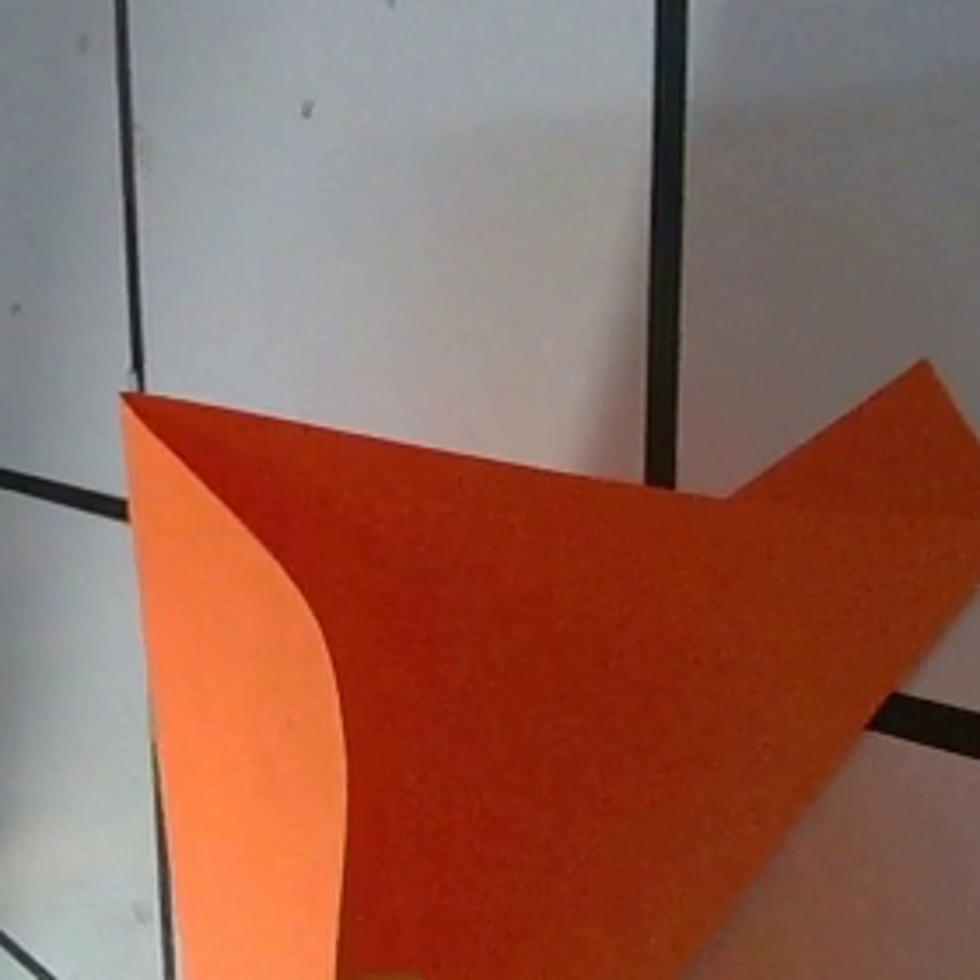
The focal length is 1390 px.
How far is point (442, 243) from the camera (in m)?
0.15
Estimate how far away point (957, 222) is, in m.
0.11
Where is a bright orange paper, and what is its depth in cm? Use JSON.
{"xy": [498, 722], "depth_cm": 10.8}
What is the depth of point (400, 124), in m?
0.16
